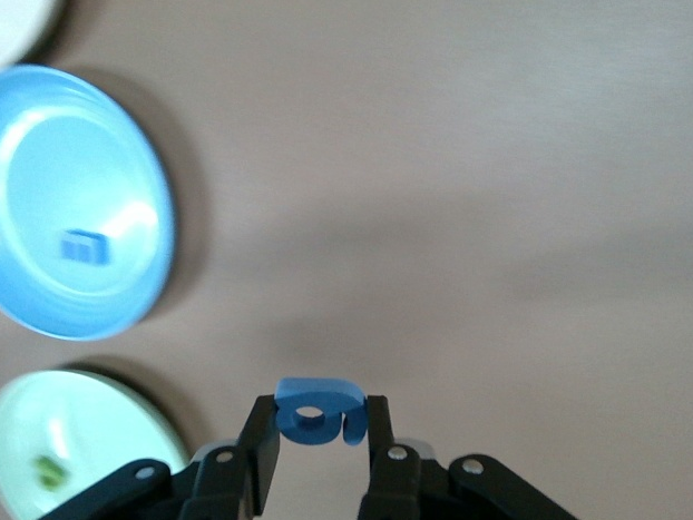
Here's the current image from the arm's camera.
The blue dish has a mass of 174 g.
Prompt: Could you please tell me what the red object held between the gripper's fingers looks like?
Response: The object between the fingers is actually blue, and it has a rounded shape with a hole in it.

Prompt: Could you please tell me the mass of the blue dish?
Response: 174 g

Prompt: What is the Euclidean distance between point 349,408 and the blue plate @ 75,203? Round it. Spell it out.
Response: Twenty-nine centimetres.

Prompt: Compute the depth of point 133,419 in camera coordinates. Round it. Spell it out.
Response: Thirty-five centimetres.

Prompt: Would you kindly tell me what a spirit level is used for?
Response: A spirit level is used to check whether a surface is perfectly horizontal or vertical.

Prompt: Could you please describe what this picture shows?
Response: A black gripper holds a blue object with a hole in it above a plain greyish surface, with round dishes along the left side.

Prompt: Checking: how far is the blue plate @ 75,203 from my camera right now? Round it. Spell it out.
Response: Thirty-two centimetres.

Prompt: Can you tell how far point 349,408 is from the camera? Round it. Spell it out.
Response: Fourteen centimetres.

